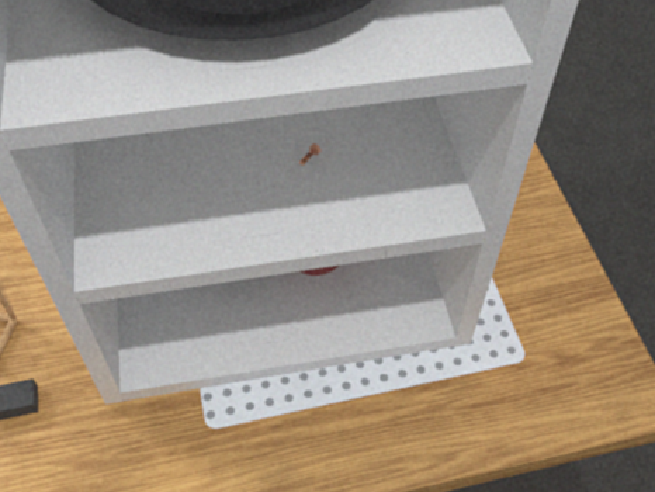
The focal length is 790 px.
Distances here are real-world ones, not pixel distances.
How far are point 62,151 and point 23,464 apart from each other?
0.284 meters

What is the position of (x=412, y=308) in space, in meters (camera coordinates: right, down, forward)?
(0.082, 0.061, 0.770)

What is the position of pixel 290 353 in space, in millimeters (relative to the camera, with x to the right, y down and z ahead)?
(-35, 100, 740)

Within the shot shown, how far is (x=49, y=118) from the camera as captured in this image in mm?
447

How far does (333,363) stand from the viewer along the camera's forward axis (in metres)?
0.746

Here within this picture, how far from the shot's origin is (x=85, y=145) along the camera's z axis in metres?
0.664

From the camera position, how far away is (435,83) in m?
0.476

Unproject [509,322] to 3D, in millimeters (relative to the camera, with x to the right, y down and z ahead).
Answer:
(179, 75, 781)

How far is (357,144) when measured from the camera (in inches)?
26.27

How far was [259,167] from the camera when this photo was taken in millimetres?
651

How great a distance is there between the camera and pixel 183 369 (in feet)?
2.393

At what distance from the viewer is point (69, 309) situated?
595mm

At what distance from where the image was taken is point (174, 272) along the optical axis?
1.934ft
